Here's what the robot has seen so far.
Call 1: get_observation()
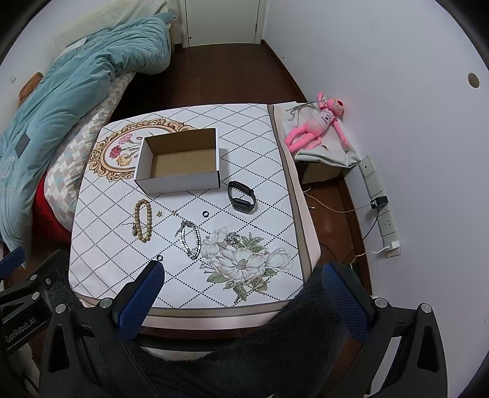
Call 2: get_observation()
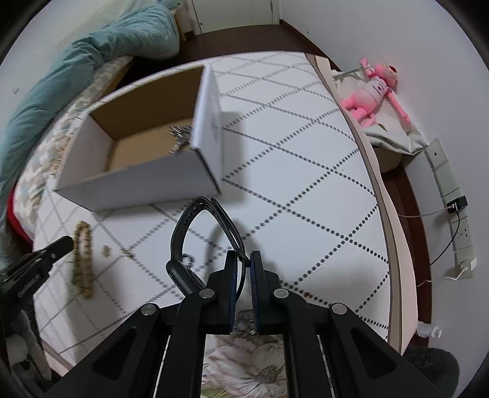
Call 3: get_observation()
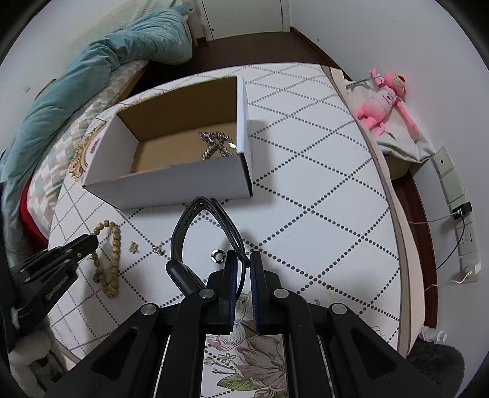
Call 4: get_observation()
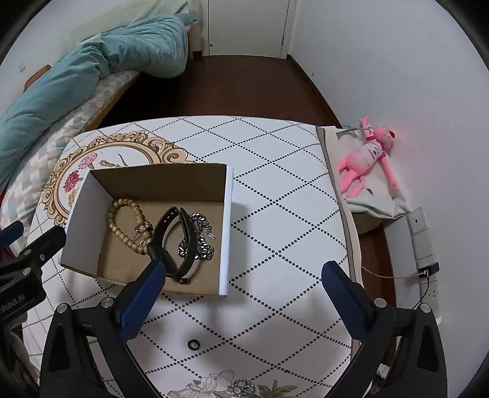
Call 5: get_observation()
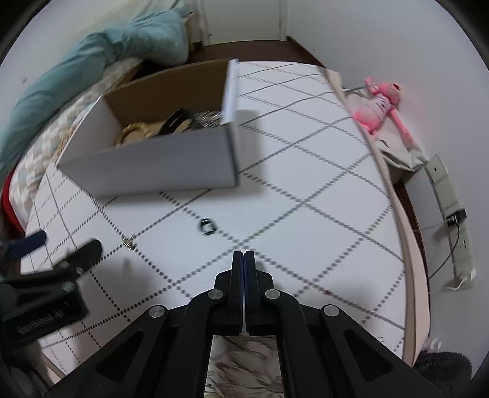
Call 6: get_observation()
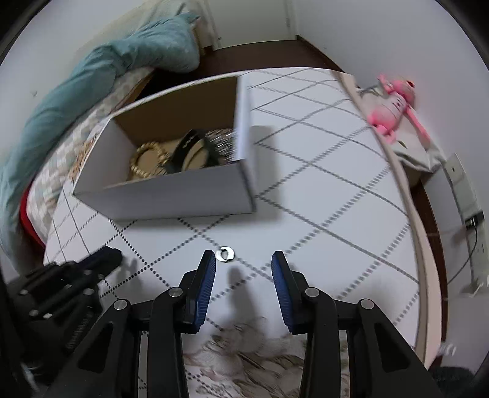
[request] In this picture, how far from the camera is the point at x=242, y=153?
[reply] Roughly 10.4 centimeters from the viewpoint.
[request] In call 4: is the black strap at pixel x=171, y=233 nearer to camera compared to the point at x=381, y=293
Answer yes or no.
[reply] Yes.
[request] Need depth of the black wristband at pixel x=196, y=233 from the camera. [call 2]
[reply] The camera is 16.3 centimeters from the black wristband at pixel x=196, y=233.
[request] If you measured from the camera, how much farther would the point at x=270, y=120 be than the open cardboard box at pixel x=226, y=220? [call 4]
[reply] Something like 17.1 centimeters.
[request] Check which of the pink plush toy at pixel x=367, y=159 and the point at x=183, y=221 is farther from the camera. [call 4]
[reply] the pink plush toy at pixel x=367, y=159
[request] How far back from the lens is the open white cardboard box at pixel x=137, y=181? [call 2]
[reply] Estimated at 13.2 centimeters.
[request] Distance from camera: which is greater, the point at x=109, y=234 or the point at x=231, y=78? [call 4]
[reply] The farther one is the point at x=231, y=78.
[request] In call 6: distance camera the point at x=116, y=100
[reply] 45.3 centimeters.
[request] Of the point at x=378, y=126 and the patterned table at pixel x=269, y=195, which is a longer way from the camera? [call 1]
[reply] It would be the point at x=378, y=126.
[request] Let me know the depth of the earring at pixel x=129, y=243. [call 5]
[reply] It's 15.0 centimeters away.
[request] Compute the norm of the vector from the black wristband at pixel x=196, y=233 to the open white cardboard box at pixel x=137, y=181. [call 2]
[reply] Somewhere around 6.7 centimeters.
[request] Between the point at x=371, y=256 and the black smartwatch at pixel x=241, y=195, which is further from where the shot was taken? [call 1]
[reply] I think the point at x=371, y=256.
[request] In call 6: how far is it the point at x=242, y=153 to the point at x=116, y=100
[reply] It comes to 63.5 centimeters.
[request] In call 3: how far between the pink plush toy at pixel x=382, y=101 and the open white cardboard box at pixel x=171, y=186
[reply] roughly 71.8 centimeters
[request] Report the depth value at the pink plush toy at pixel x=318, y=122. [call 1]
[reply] Somewhere near 77.6 centimeters.
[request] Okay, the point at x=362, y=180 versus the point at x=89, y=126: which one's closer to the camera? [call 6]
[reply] The point at x=362, y=180 is closer.
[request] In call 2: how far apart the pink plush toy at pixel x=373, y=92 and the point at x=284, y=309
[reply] I'd say 71.1 centimeters.
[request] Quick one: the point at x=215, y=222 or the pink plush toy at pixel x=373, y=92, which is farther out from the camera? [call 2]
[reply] The farther one is the pink plush toy at pixel x=373, y=92.
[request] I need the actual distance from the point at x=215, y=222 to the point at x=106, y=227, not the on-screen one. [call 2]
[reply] Close to 13.6 centimeters.
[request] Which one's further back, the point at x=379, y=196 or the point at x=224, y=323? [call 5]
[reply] The more distant is the point at x=379, y=196.
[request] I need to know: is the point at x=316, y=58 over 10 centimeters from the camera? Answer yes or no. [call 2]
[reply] Yes.
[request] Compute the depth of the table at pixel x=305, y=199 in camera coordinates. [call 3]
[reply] It's roughly 18.0 centimeters from the lens.
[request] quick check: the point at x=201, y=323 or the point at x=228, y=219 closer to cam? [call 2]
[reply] The point at x=201, y=323, by the look of it.
